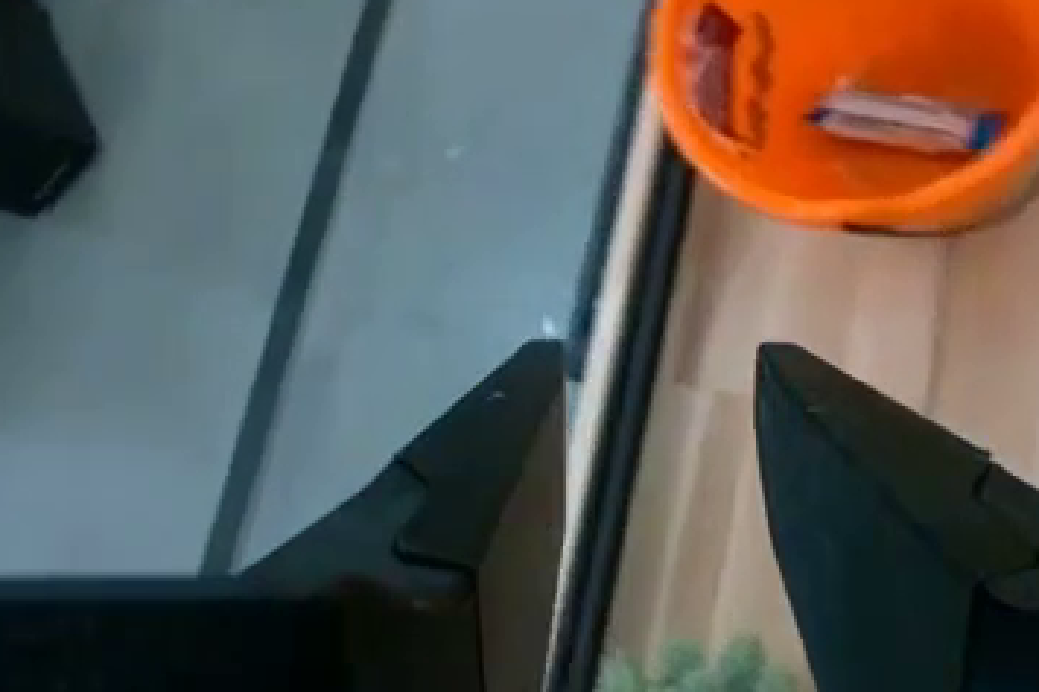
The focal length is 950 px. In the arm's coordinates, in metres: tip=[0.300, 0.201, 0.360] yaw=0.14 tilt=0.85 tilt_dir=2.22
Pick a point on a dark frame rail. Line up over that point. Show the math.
Dark frame rail: pixel (640, 267)
Where the gripper would land: (1012, 520)
Offset right in the image: about -0.164 m
Offset up in the image: about 0.134 m
Image right, in the arm's axes = (cos(yaw), sin(yaw)) = (cos(0.14), sin(0.14)) = (0.990, 0.140)
Image up, in the arm's axes = (-sin(yaw), cos(yaw)) = (-0.140, 0.990)
Move = offset right * image right + offset up * image up = -0.164 * (0.990, 0.140) + 0.134 * (-0.140, 0.990) = (-0.181, 0.110) m
Goal = tip + move = (0.300, 0.201) + (-0.181, 0.110) = (0.119, 0.311) m
Length of the move = sqrt((-0.181)^2 + 0.110^2) = 0.212 m
Lined up before the move (within 0.02 m)? 0.212 >= 0.02, so no
